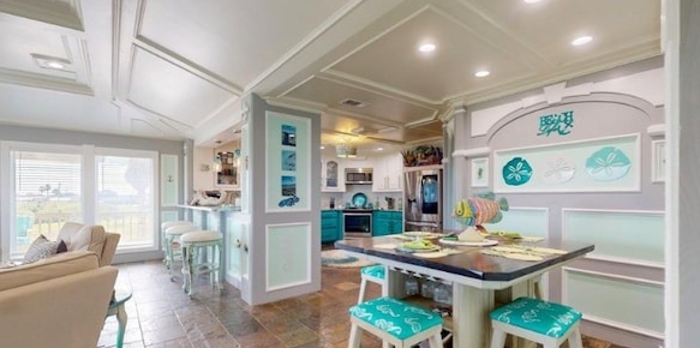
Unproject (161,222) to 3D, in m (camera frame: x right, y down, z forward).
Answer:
(-3.52, 0.91, 5.87)

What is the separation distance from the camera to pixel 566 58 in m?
2.56

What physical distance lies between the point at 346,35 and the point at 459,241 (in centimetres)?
153

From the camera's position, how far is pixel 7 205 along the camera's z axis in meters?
4.65

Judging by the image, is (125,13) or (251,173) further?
(251,173)

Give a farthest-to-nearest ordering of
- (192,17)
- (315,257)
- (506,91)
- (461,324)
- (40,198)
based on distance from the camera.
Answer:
(40,198) > (315,257) > (506,91) > (192,17) > (461,324)

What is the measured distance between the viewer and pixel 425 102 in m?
3.62

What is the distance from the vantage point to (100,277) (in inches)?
58.9

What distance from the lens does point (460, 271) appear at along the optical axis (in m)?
1.36

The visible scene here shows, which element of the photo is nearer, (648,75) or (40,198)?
(648,75)

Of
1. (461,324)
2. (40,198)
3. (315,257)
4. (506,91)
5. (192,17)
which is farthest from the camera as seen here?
(40,198)

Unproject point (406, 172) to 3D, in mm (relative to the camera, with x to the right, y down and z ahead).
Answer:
(1078, -32, 6146)

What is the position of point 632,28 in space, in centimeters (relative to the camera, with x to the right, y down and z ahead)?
(183, -95, 211)

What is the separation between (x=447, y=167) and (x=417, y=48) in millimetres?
1983

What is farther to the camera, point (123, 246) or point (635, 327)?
point (123, 246)

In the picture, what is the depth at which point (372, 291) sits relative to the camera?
381 cm

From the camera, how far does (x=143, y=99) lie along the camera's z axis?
13.0 ft

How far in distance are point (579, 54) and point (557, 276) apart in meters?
1.86

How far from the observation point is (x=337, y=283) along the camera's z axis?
13.6 ft

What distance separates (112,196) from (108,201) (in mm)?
96

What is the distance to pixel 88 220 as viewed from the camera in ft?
17.0

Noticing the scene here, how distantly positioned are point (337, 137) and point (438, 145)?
6.43ft

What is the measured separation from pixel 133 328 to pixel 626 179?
430 centimetres
